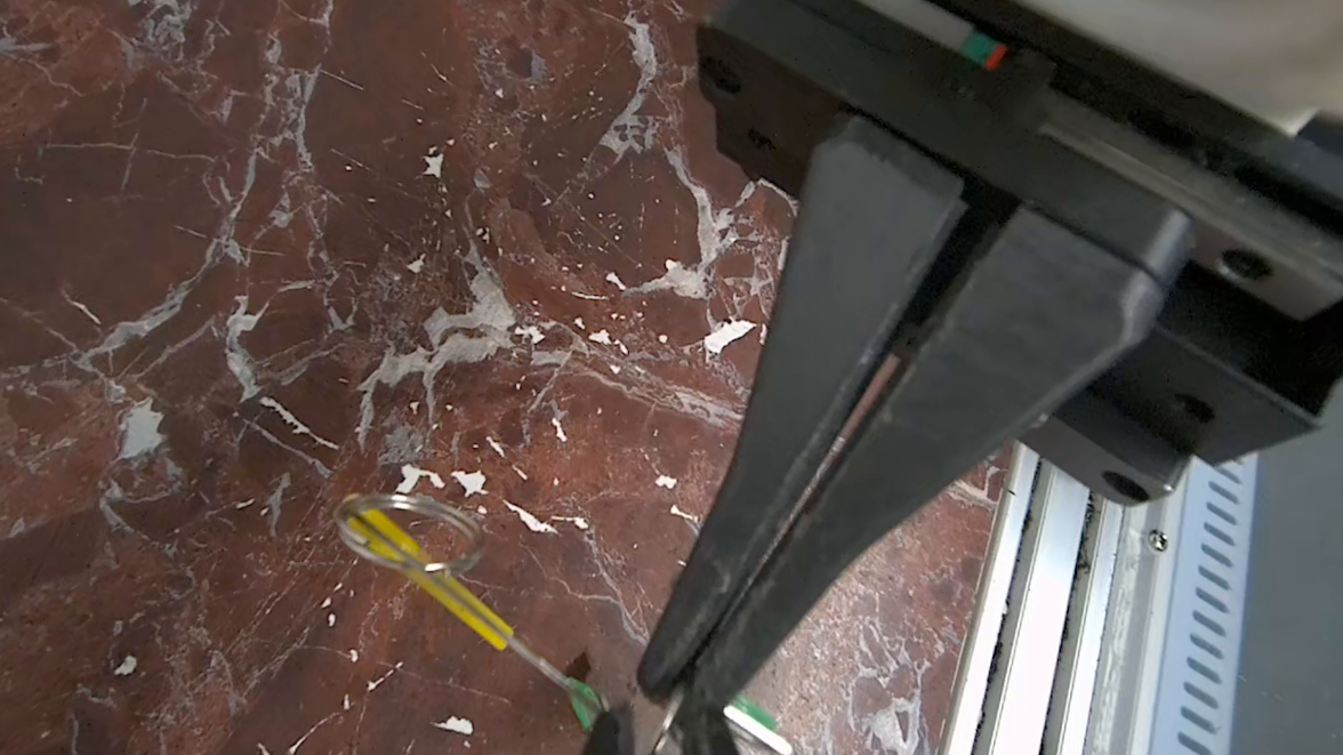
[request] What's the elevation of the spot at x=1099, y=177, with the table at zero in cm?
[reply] ~25.5cm
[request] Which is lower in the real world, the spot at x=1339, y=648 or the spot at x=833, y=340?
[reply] The spot at x=1339, y=648
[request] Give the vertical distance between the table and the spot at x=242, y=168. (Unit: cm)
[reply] ~0.0cm
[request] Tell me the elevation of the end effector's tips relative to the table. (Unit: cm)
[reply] ~21.9cm
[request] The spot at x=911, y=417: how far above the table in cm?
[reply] ~23.9cm
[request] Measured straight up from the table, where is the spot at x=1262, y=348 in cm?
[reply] ~24.4cm
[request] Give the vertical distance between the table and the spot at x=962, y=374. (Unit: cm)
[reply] ~24.3cm
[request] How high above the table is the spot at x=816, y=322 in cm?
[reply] ~23.6cm
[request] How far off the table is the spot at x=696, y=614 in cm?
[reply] ~21.8cm
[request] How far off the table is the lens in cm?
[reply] ~32.3cm
